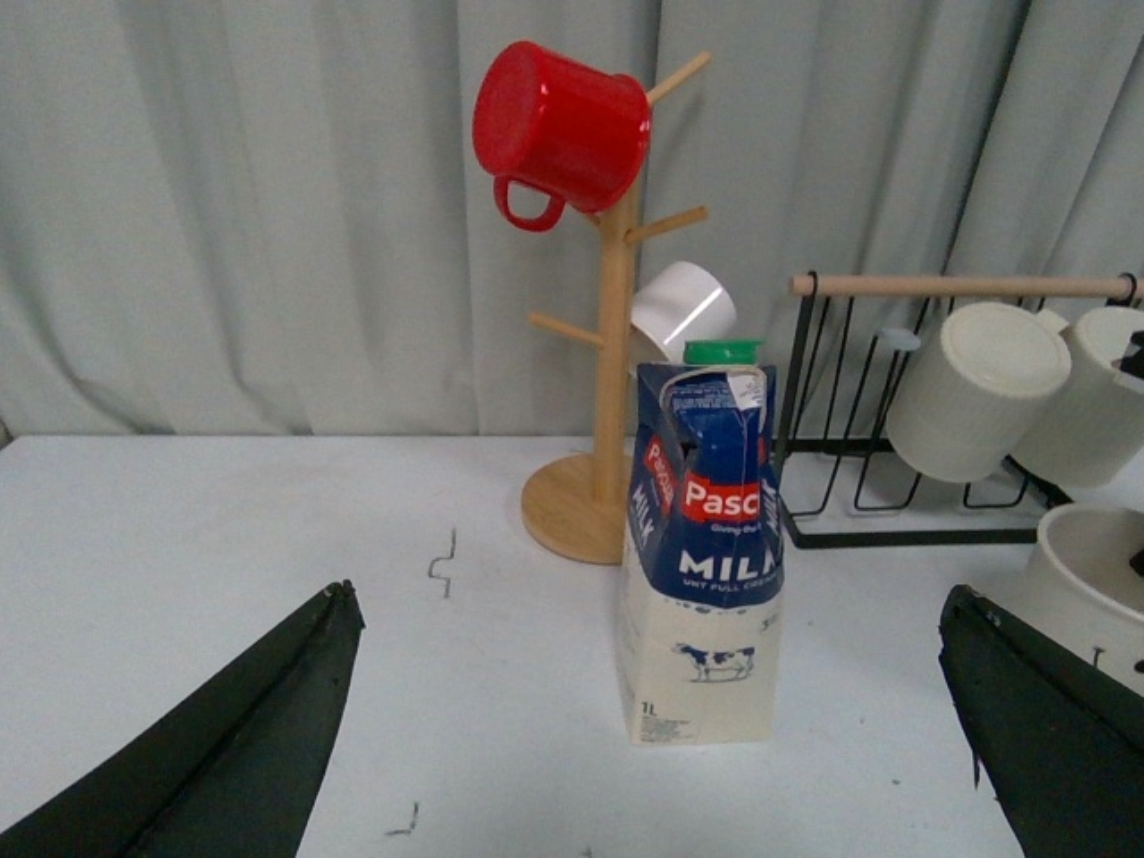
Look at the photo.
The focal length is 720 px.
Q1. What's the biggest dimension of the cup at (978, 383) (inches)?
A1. Approx. 4.6 in.

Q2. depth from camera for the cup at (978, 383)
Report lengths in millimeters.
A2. Approx. 411 mm.

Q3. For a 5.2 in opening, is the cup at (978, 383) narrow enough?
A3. Yes.

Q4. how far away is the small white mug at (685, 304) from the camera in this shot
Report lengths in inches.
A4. Approx. 18.5 in.

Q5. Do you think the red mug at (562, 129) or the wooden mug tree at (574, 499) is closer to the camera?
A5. The red mug.

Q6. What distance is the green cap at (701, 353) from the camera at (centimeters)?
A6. Approx. 29.6 cm.

